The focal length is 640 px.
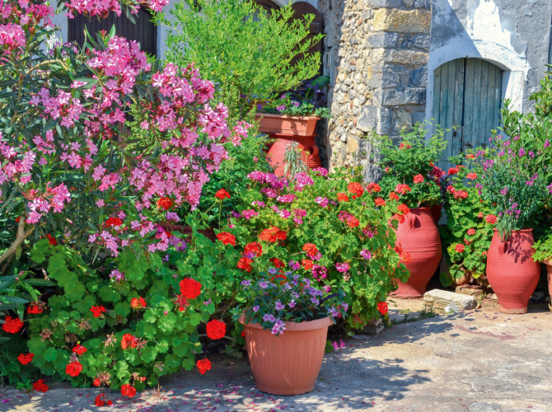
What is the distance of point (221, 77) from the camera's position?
21.2 feet

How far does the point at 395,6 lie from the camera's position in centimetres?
622

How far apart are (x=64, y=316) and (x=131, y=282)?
1.46ft

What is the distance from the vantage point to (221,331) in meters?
3.86

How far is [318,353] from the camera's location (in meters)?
3.91

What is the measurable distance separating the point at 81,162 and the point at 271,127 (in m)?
4.35

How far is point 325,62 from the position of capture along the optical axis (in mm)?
7855

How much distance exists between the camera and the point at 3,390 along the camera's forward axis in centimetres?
379

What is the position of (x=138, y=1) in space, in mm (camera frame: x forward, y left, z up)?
(3146, 676, 1009)

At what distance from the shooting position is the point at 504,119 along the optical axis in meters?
6.24

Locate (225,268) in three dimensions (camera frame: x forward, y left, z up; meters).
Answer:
(4.18, 0.33, -0.41)

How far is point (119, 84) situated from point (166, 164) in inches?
19.8

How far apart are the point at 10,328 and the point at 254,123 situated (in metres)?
3.58

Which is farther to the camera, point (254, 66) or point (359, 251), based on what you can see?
point (254, 66)

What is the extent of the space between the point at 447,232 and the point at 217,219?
9.00ft

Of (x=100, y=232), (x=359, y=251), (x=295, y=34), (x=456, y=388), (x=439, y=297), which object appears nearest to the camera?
(x=100, y=232)

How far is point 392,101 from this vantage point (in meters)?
6.30

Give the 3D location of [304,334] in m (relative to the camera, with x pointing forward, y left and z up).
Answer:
(3.82, -0.17, -0.77)

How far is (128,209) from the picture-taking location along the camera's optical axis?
3.93m

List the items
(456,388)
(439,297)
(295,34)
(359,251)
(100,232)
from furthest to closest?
1. (295,34)
2. (439,297)
3. (359,251)
4. (456,388)
5. (100,232)

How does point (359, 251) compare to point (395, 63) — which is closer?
point (359, 251)

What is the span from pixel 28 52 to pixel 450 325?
3.93 m
